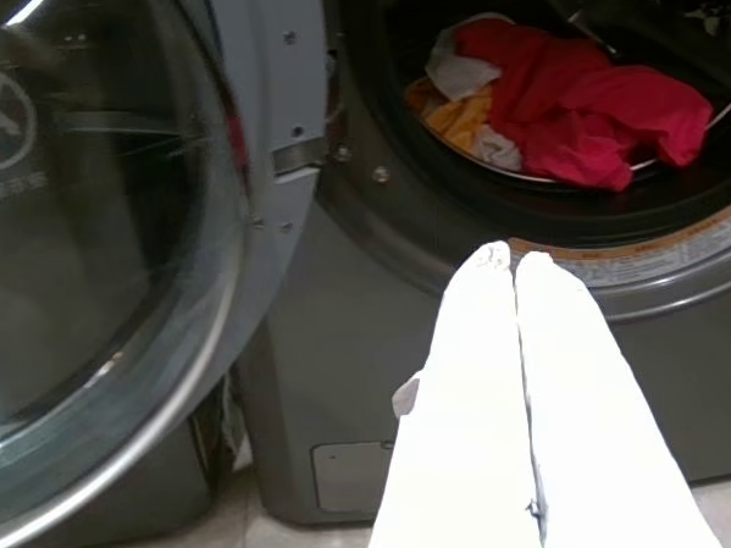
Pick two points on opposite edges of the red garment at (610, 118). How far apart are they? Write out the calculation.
Physical span ~ 20.8 cm
Opposite edges: (494, 90), (702, 141)
Span in the image = sqrt((702 - 494)**2 + (141 - 90)**2) = 214 px
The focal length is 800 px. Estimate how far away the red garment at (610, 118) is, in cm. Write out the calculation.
Depth = focal length * physical span / span in the image = 800 * 20.8 / 214 = 77.8 cm
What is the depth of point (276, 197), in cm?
51.3
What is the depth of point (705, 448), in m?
0.88
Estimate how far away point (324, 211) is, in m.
0.61
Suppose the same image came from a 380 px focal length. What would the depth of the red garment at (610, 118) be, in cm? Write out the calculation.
Depth = focal length * physical span / span in the image = 380 * 20.8 / 214 = 36.9 cm
